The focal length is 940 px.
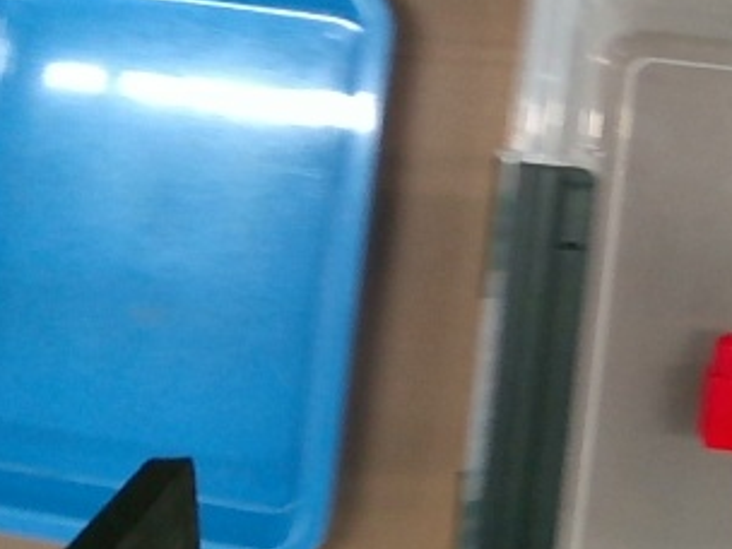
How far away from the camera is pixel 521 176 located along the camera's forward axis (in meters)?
0.343

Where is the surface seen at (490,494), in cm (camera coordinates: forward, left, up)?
(36.0, -4.8, -8.3)

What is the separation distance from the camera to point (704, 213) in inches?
19.20

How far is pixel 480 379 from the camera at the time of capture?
35.9 centimetres

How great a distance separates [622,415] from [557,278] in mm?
194

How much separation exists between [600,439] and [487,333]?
19.2 centimetres

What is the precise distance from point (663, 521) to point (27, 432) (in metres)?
0.367

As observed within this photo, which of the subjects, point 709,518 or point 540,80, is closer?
point 540,80

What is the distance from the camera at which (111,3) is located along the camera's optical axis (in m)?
0.552

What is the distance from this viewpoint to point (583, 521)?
52.2 cm

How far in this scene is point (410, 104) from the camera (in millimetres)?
520

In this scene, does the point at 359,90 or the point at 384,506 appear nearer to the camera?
the point at 359,90

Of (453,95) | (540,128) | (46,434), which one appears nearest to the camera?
(540,128)

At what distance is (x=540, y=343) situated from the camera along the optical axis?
0.349 m

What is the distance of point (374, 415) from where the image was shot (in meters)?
0.545

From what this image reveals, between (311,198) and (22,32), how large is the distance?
0.640ft

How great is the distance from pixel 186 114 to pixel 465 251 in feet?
0.582

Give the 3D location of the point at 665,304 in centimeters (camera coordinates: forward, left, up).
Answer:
(49.8, -16.4, -1.8)

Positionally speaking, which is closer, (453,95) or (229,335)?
(453,95)

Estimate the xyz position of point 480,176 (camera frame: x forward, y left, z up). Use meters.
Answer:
(0.516, -0.064, 0.054)

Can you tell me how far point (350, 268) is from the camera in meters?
0.508

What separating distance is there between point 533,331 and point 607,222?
17.5 centimetres

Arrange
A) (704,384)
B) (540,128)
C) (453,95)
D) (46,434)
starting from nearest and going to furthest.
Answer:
(540,128) → (704,384) → (453,95) → (46,434)
